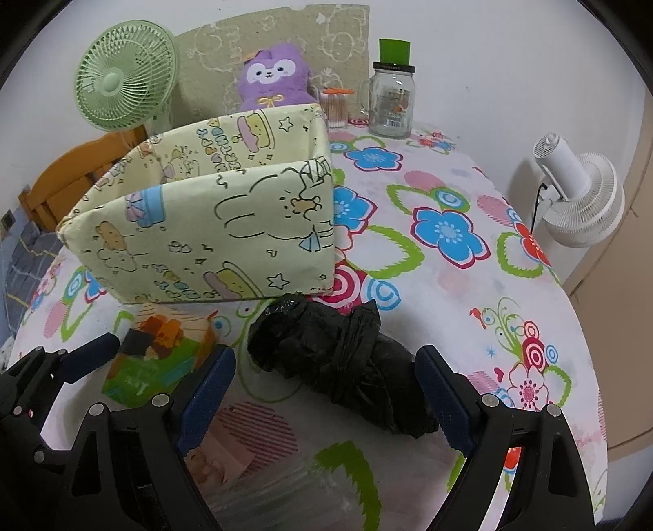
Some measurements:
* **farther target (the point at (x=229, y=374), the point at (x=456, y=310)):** The point at (x=456, y=310).
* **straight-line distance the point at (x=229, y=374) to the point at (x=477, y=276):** 19.1 centimeters.
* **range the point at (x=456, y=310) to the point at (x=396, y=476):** 11.7 centimeters.
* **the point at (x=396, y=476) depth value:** 9.8 centimeters.
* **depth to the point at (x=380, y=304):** 16.8 centimeters.
